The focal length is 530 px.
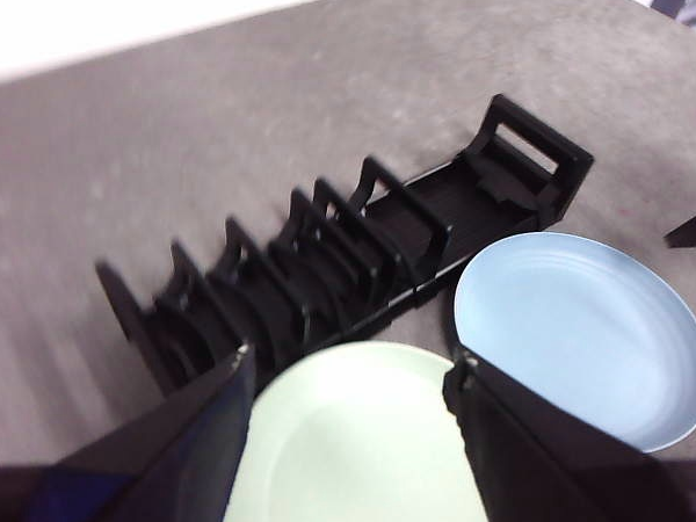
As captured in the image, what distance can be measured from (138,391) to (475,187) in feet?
1.229

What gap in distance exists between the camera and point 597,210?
0.559 metres

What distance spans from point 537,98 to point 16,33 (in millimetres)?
633

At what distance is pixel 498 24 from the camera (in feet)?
2.647

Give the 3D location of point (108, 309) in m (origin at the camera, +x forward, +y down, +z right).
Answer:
(0.444, 0.040, -0.199)

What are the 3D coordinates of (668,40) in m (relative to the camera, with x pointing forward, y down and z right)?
(0.810, -0.343, 0.497)

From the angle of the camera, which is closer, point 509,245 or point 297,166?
point 509,245

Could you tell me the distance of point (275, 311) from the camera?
0.419 meters

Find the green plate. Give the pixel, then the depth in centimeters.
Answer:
[357, 441], 38.2 centimeters

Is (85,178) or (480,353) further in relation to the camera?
(85,178)

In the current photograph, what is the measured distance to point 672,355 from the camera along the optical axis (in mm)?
439

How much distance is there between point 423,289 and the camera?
454 mm

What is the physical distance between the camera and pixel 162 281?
1.534ft

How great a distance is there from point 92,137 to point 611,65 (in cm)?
69.3

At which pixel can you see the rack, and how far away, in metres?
(346, 249), 0.413 metres

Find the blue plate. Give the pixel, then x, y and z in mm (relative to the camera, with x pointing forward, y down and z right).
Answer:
(585,332), at (454, 62, 204)

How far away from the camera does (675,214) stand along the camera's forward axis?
0.561 m

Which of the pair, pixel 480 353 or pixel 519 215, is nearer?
pixel 480 353

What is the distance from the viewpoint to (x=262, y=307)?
41.5 cm

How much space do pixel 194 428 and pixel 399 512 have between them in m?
0.302
